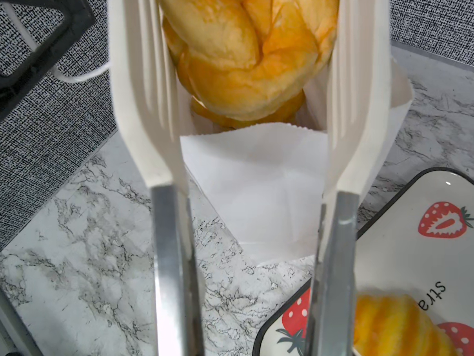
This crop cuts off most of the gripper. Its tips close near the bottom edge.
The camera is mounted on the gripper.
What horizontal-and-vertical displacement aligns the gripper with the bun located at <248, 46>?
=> Left by 10 mm, up by 90 mm.
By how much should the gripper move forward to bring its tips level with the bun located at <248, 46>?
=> 48 mm.
